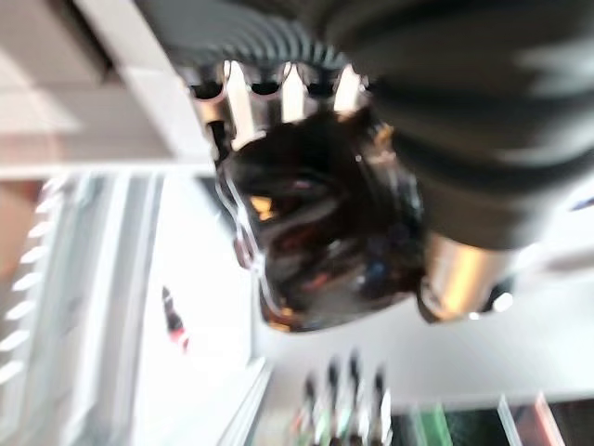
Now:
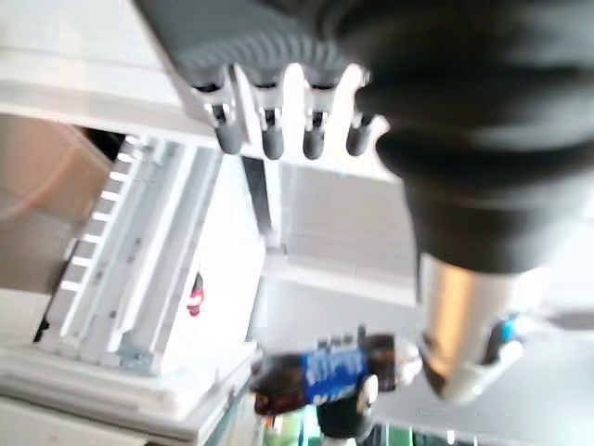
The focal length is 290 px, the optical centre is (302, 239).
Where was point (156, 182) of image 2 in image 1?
[87, 227]
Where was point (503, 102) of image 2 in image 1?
on the gripper
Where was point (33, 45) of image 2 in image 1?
out of view
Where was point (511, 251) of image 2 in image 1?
on the gripper
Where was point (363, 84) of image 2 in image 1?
on the gripper
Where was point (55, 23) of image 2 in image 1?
out of view
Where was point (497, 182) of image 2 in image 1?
on the gripper
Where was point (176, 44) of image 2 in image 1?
on the gripper
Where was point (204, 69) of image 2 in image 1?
on the gripper
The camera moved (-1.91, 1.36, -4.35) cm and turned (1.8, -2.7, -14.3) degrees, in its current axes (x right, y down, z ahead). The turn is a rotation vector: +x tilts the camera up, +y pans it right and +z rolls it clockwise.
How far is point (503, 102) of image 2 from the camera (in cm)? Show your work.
Match in image 1: it moves with the camera, so can't triangulate
Depth ≈ 4.7 cm
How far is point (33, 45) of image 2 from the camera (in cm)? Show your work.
Match in image 1: out of view, so can't triangulate
Depth ≈ 21.7 cm
